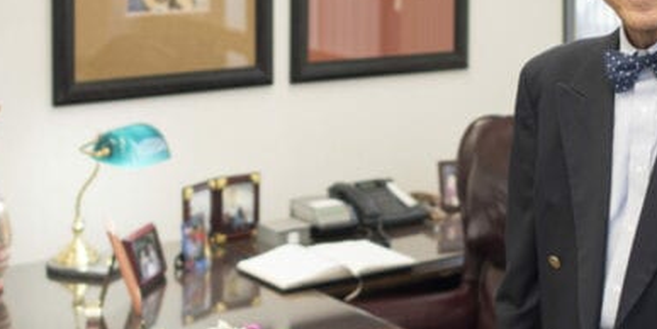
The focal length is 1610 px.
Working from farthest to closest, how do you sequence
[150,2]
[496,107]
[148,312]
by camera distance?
[496,107] > [150,2] > [148,312]

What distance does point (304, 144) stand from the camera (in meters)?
4.81

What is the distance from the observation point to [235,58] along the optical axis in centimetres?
462

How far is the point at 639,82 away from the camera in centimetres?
226

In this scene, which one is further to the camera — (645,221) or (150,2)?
(150,2)

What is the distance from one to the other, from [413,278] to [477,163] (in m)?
0.36

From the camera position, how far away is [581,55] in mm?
2384

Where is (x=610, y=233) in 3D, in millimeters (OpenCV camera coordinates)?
(397, 97, 2242)

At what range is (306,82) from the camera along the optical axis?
4.77 metres

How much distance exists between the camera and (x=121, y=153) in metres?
4.03

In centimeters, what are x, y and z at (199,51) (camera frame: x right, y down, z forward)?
(-36, -32, 454)

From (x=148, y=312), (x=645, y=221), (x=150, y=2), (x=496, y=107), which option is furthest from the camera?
(x=496, y=107)

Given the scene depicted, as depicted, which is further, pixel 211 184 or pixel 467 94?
pixel 467 94

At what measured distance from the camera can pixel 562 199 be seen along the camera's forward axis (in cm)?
232

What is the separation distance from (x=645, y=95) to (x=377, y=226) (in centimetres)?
230

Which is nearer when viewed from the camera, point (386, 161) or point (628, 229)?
point (628, 229)

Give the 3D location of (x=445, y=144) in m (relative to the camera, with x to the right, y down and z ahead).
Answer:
(0.37, -0.06, 5.13)

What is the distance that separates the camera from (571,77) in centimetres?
236

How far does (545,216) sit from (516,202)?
0.10 metres

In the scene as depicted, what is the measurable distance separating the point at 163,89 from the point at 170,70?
0.19 ft

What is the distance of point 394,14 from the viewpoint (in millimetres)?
4943

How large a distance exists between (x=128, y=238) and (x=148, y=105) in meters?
0.73

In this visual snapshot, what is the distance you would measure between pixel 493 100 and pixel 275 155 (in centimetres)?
85
